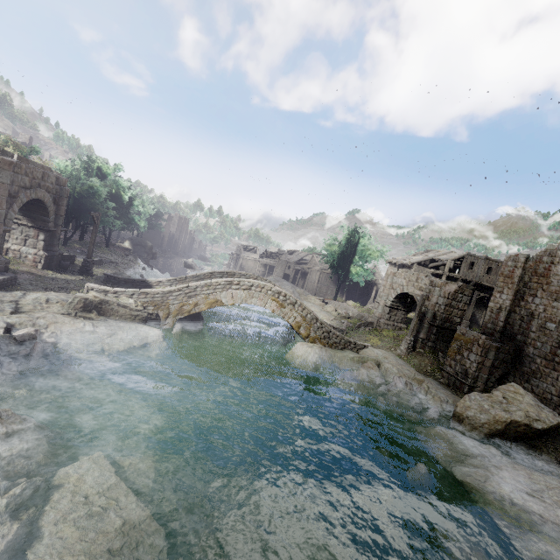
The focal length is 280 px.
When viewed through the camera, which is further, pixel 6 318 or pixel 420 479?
pixel 6 318

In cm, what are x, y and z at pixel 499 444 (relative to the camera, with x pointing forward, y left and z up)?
(1289, -1009, -755)

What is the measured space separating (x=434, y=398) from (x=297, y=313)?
31.9ft

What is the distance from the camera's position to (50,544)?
564cm

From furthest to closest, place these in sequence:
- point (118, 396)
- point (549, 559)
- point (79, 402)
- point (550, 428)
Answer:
point (550, 428) > point (118, 396) > point (79, 402) > point (549, 559)

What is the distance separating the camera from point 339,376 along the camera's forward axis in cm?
1730

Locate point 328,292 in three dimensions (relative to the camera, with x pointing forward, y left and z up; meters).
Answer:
(53.25, -9.24, -2.41)

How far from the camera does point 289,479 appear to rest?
934 centimetres

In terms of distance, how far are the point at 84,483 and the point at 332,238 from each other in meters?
45.5

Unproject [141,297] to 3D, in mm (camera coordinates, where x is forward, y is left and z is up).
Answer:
(17078, 8459, -1094)

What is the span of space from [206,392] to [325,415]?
591cm

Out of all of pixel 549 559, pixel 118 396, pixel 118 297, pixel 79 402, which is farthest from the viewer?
pixel 118 297

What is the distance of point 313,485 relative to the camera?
370 inches

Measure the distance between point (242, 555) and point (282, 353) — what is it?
14329mm

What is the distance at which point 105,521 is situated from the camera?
629cm

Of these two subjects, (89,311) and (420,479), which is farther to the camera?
(89,311)

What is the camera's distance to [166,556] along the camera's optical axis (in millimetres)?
6207

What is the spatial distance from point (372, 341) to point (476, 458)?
13534 mm

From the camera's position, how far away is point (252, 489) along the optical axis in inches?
342

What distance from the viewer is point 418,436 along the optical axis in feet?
42.9

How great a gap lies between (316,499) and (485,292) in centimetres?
3433

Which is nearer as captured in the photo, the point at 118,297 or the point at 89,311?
the point at 89,311

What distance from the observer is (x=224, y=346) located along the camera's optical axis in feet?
64.8
